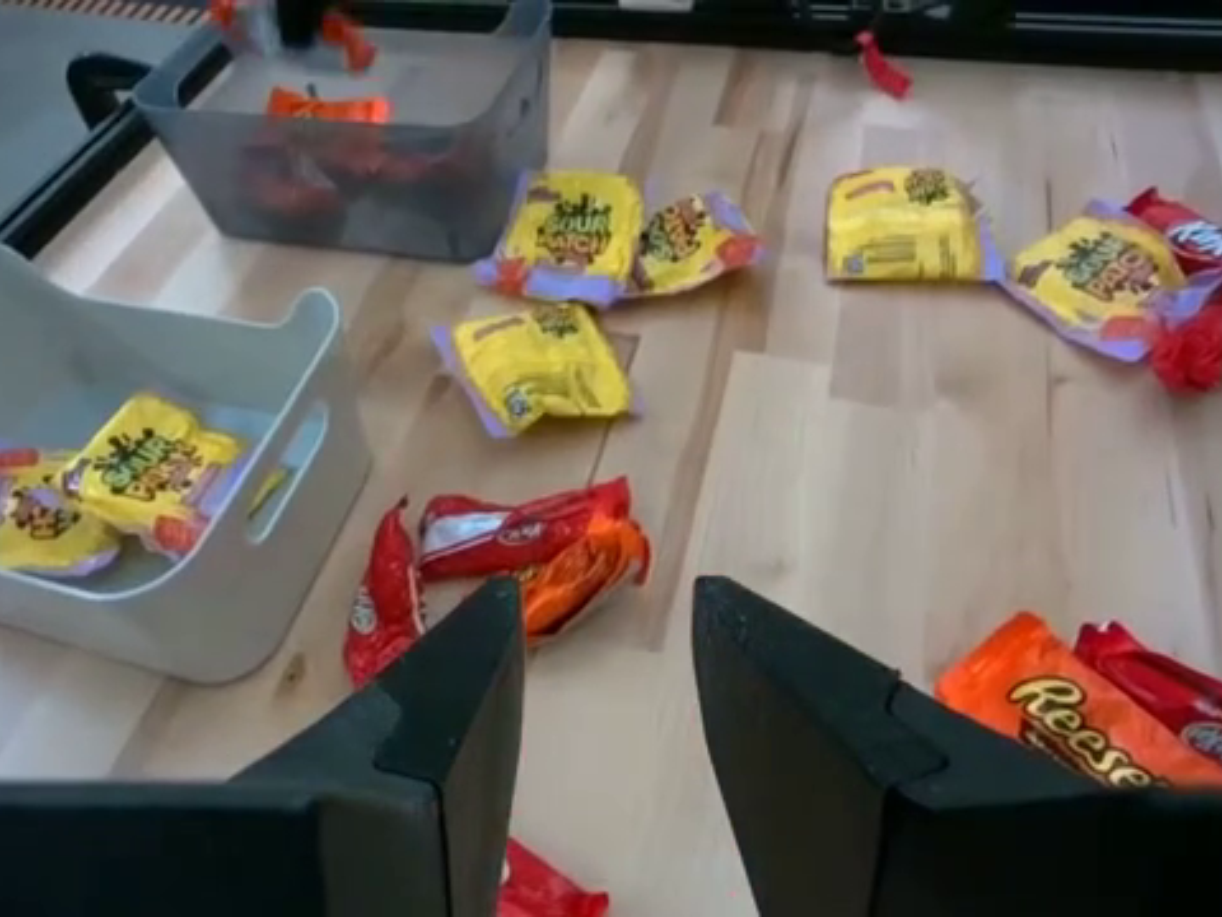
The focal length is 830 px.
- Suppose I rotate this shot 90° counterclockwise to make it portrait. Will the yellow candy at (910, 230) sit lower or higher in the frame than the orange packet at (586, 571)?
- Higher
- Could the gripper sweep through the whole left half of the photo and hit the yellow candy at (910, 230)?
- No
